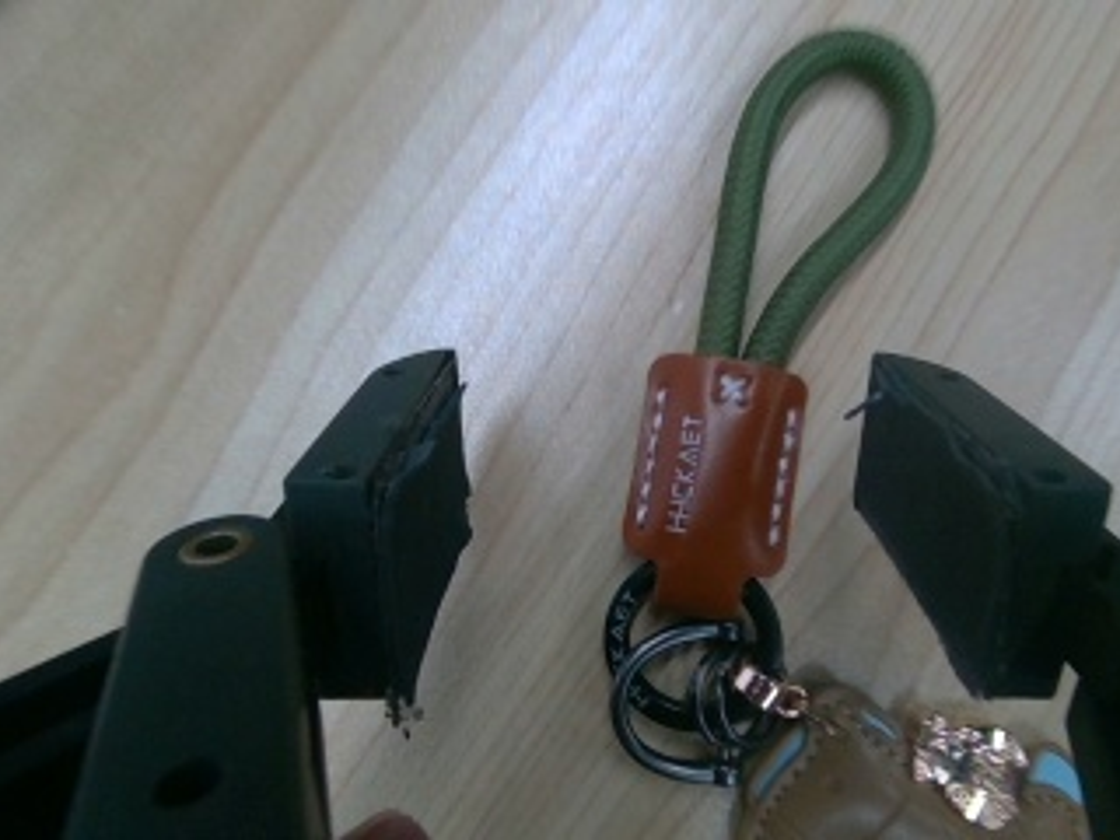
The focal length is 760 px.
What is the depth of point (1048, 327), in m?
0.134
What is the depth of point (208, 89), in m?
0.132
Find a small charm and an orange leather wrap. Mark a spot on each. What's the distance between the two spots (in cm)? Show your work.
Small charm: pixel (967, 757), depth ≈ 12.1 cm
Orange leather wrap: pixel (705, 523), depth ≈ 11.7 cm
Difference in the image plane ≈ 5.7 cm
Depth difference = 12.1 − 11.7 = 0.4 cm
Straight-line distance = √(difference in the image plane² + depth difference²) = √(5.7² + 0.4²) = 5.7 cm
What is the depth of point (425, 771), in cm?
12.2
